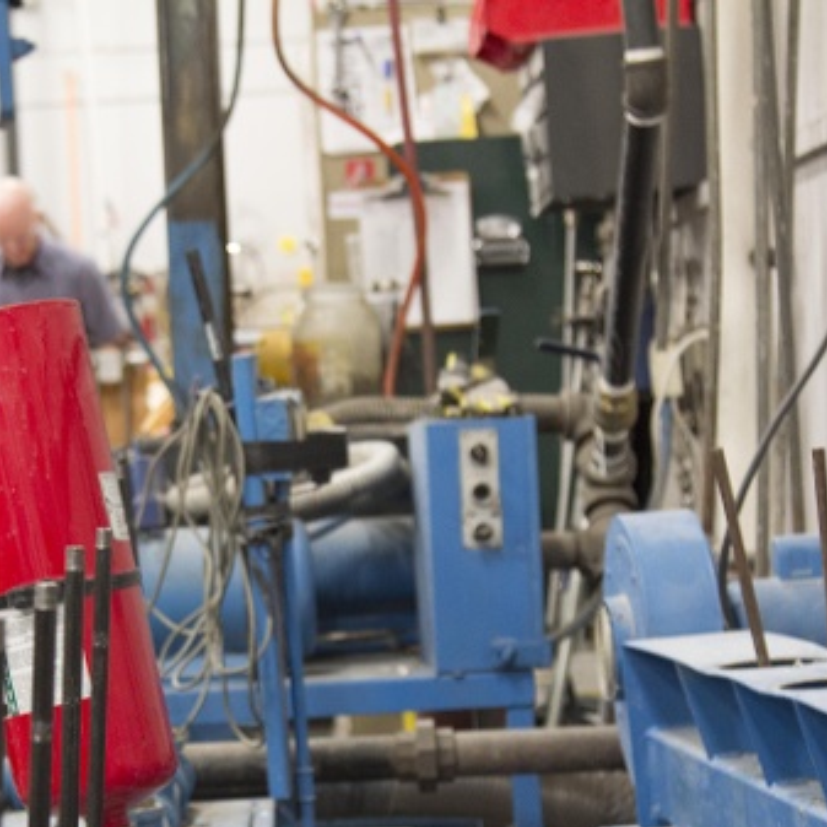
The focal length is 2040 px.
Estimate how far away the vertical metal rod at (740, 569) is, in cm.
253.7
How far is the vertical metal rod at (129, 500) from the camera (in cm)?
269.5
